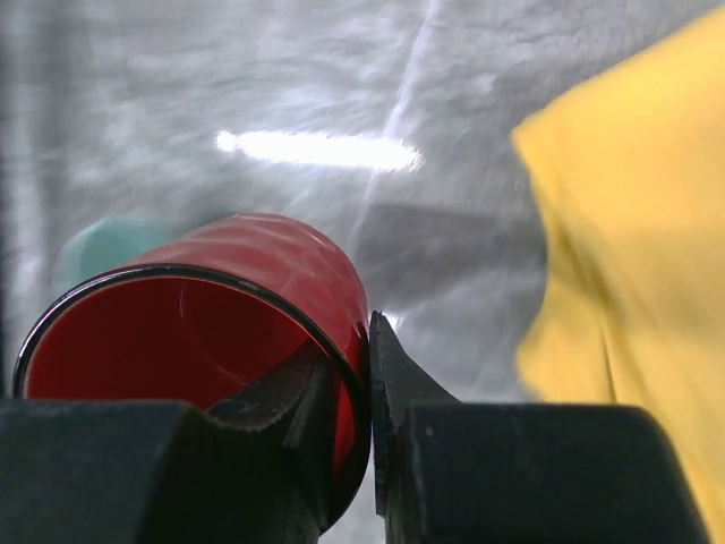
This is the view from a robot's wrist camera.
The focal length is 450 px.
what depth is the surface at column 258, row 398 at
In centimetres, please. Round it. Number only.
8
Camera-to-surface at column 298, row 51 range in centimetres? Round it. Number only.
23
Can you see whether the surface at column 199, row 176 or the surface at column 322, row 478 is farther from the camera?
surface at column 199, row 176
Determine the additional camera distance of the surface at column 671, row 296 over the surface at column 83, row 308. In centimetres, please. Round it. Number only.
5
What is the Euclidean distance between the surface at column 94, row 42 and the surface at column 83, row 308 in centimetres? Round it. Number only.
23
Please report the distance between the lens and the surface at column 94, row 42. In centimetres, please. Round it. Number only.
27
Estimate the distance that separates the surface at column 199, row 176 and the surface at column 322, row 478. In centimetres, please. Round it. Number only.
22
